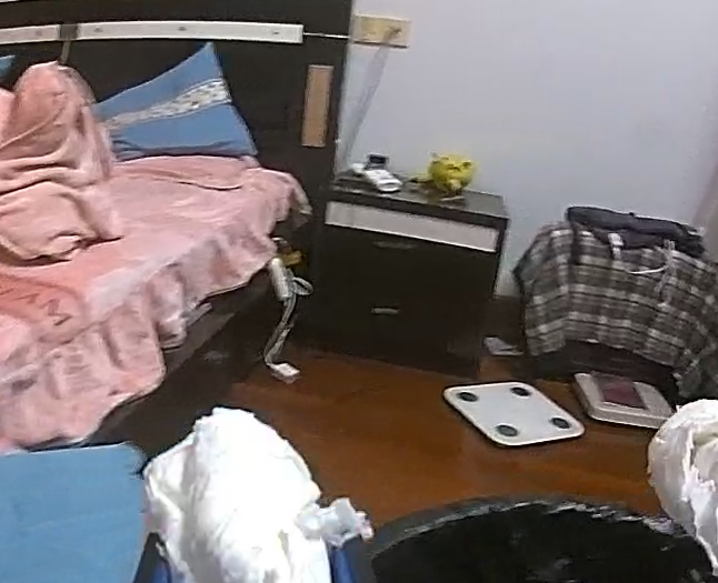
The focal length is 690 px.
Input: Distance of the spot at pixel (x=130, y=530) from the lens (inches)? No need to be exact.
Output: About 15 inches.
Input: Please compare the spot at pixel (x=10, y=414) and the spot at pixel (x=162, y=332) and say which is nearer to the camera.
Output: I'd say the spot at pixel (x=10, y=414).
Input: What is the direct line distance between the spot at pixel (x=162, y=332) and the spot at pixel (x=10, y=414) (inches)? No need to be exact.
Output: About 18 inches.
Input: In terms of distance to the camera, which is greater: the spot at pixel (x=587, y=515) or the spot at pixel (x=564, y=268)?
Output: The spot at pixel (x=564, y=268) lies farther out.
